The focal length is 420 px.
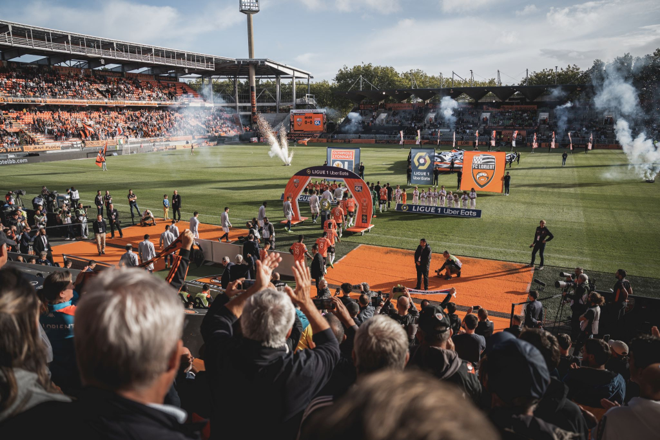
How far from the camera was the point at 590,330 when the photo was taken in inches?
347

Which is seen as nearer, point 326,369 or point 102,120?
point 326,369

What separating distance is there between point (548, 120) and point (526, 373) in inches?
2902

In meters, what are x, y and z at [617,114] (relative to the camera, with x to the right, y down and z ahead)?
(42.19, -15.44, 62.28)

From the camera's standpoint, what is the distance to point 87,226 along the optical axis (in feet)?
64.5

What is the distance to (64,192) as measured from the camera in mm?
28469

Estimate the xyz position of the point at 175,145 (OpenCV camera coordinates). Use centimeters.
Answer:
(-2185, -1058, 6000)

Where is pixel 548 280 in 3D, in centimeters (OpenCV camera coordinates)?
(715, 198, 1384)

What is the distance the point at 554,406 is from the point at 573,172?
122 ft

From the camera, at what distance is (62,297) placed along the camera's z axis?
4.18 metres

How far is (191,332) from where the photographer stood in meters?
6.60

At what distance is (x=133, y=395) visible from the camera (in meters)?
1.52

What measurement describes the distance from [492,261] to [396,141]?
2067 inches

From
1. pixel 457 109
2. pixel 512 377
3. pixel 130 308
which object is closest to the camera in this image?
pixel 130 308

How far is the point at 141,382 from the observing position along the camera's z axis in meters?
1.53

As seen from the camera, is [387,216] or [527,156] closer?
[387,216]

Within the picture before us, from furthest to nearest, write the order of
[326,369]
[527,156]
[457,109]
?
[457,109], [527,156], [326,369]

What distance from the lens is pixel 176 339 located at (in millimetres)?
1628

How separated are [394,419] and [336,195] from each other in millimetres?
21523

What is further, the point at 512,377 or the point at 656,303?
the point at 656,303

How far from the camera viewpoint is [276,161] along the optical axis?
4522cm

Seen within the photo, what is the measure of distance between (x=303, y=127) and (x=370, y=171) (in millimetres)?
39975

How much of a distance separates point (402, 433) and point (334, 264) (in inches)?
579
